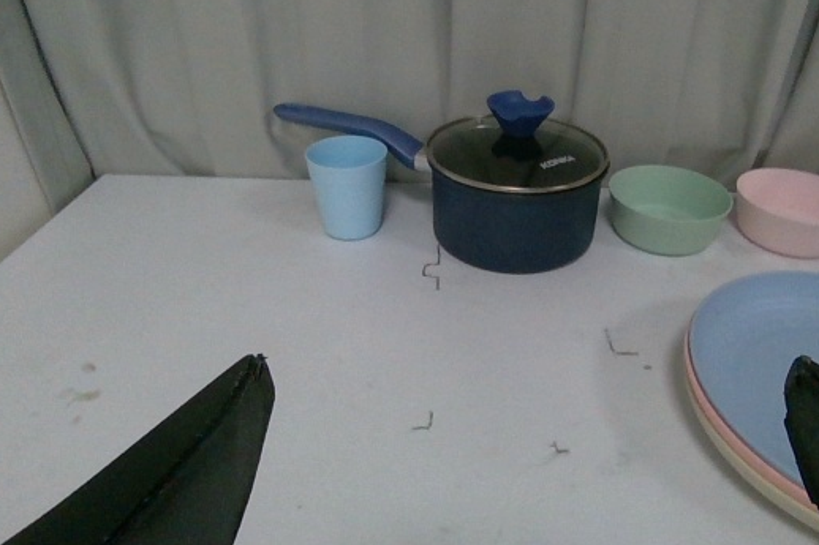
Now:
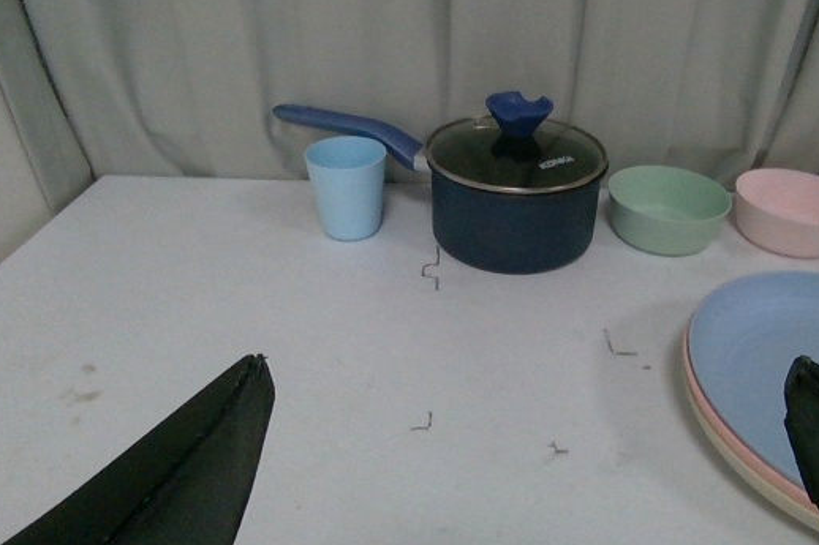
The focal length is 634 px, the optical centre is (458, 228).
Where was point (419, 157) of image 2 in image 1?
[420, 156]
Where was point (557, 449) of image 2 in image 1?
[558, 449]
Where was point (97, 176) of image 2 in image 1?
[97, 175]
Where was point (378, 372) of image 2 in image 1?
[379, 371]
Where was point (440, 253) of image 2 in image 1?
[441, 252]
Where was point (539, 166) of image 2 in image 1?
[540, 166]
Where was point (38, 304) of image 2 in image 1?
[38, 303]
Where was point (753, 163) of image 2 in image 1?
[754, 163]
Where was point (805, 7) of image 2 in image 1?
[806, 7]
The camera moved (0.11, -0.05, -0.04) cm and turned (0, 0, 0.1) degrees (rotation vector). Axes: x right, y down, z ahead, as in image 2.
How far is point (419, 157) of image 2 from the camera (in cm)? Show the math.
In image 1: (420, 156)
Lens distortion: small
Corrected for the turn = (420, 156) rotated by (0, 0, -0.1) degrees = (420, 156)
Shift in x = 420 - 419 = 1 px, too small to triangulate
Estimated depth ≈ 61.7 cm
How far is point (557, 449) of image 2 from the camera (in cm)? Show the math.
In image 1: (558, 449)
Lens distortion: small
Corrected for the turn = (558, 449) rotated by (0, 0, -0.1) degrees = (558, 449)
Shift in x = 558 - 557 = 1 px, too small to triangulate
Estimated depth ≈ 40.8 cm
